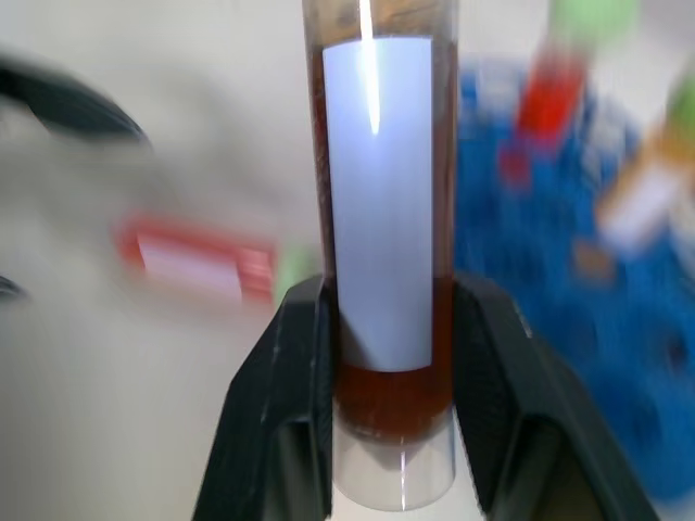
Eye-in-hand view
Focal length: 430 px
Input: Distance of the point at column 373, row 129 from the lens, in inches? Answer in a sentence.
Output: The point at column 373, row 129 lies at roughly 2.8 in from the camera.
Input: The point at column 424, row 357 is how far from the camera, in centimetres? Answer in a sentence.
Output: The camera is separated from the point at column 424, row 357 by 8.3 cm.
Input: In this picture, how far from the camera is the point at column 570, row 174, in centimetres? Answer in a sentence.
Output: The point at column 570, row 174 lies at roughly 23.8 cm from the camera.
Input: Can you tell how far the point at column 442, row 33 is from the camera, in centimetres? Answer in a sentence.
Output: The point at column 442, row 33 has a depth from the camera of 7.2 cm.
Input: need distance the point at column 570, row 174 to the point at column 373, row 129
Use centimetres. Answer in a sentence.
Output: Taking depth into account, the point at column 570, row 174 and the point at column 373, row 129 are 20.8 cm apart.
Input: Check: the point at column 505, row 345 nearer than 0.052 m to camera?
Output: No.
